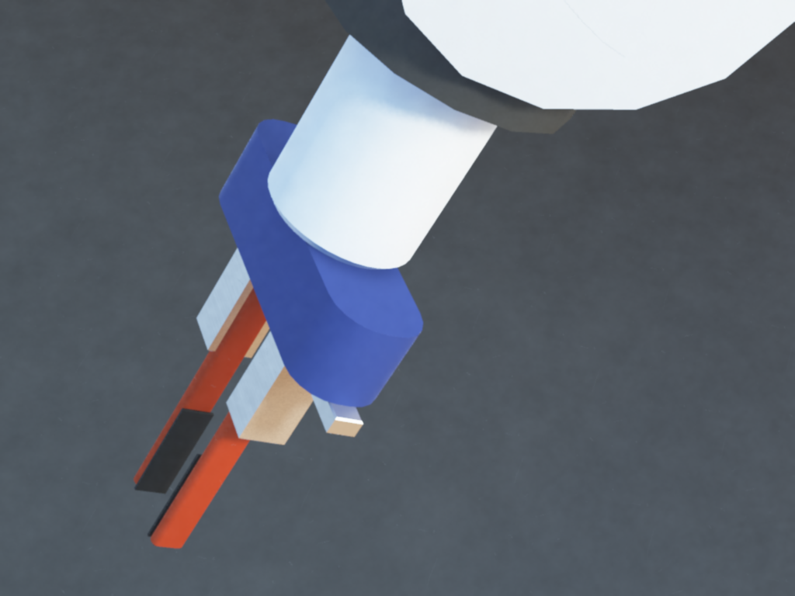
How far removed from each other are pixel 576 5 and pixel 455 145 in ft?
0.211

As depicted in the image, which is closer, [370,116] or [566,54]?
[566,54]

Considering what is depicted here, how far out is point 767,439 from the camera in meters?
1.863

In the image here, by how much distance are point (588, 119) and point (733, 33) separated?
1917 millimetres

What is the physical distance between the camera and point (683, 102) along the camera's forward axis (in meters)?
2.302

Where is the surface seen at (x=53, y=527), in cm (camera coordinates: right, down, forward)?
(-37.7, 25.1, 176.1)

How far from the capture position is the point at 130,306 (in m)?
2.000

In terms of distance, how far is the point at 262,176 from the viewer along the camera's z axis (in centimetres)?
46.6

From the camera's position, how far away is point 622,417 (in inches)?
74.14

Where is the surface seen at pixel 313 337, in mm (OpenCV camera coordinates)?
(-22, 11, 428)

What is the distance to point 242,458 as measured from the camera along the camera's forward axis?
183.3 centimetres

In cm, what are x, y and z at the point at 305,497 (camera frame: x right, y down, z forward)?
(-10.3, 22.3, 179.4)

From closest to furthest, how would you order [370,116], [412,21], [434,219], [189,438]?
1. [412,21]
2. [370,116]
3. [434,219]
4. [189,438]

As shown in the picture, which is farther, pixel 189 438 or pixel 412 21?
pixel 189 438

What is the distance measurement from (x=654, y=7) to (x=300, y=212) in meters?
0.115

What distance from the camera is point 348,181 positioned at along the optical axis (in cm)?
42.5

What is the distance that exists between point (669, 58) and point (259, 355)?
152mm

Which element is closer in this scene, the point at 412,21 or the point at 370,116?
the point at 412,21

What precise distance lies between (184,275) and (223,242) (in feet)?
0.247

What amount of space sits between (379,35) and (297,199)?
6.0 centimetres

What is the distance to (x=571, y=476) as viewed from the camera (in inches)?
71.70

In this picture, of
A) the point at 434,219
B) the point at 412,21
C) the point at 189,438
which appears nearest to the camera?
the point at 412,21

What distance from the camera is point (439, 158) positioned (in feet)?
1.384
